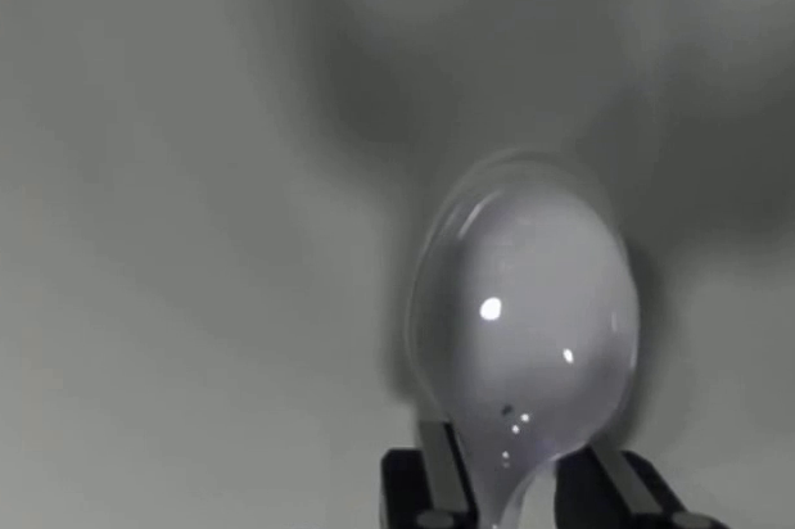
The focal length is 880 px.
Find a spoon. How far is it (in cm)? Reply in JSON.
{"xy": [524, 319], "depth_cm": 16.2}
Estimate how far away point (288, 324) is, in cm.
17.1
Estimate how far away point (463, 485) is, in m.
0.14
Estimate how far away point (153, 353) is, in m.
0.18
